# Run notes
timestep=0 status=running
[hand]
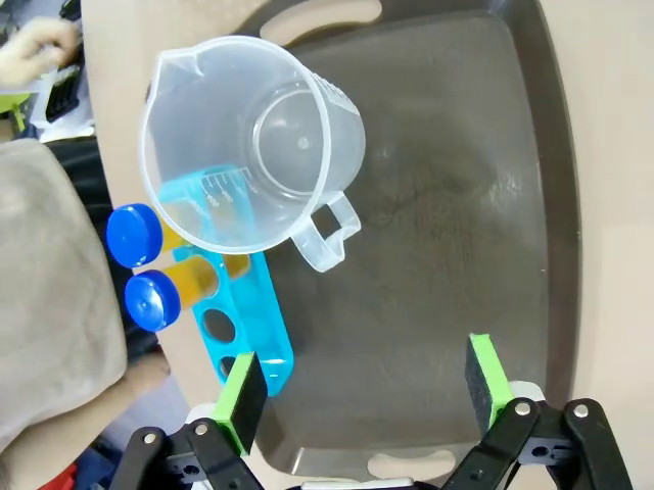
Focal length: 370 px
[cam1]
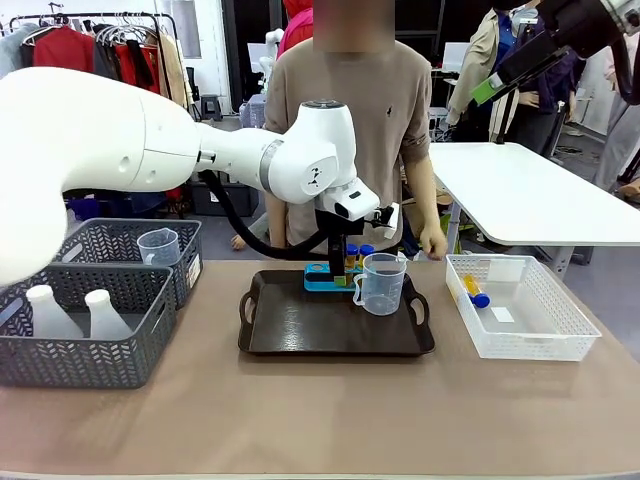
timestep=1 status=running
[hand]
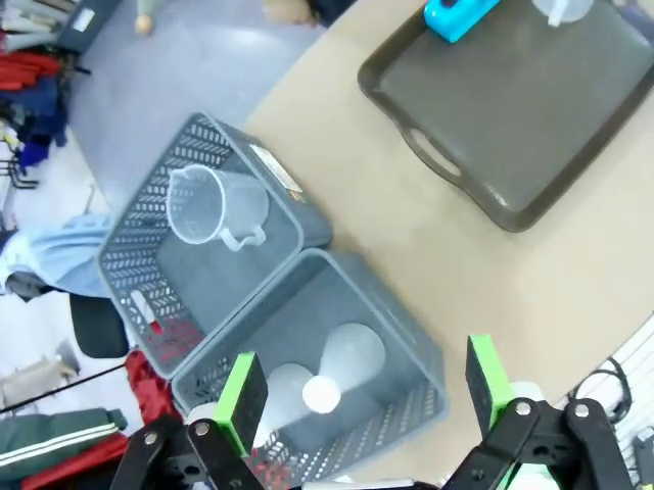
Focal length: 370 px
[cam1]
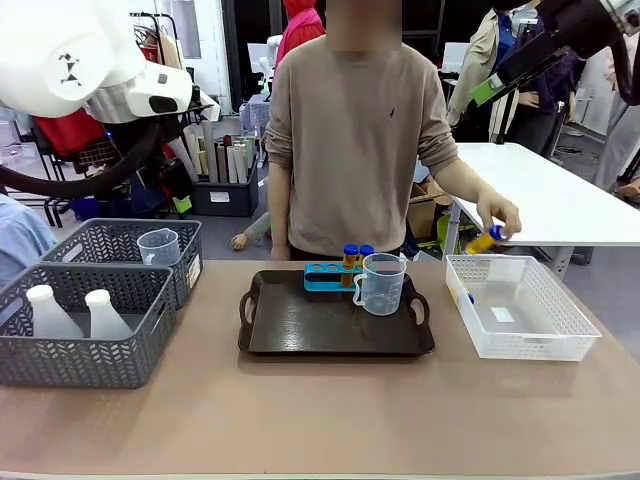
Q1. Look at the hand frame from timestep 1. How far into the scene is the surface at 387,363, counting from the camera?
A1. Around 19.0 inches.

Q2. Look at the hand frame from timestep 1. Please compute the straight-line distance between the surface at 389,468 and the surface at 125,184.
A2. approx 78.3 inches

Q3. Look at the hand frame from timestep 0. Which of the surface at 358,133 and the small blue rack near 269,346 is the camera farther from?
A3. Probably the small blue rack near 269,346.

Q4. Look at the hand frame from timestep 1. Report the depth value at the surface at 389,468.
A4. The depth is 19.8 inches.

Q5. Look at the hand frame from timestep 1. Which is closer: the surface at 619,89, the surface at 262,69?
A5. The surface at 619,89, it seems.

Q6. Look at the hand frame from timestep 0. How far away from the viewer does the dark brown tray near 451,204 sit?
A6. Estimated at 9.6 inches.

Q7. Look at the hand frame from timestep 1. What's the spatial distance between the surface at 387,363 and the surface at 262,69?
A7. Around 57.6 inches.

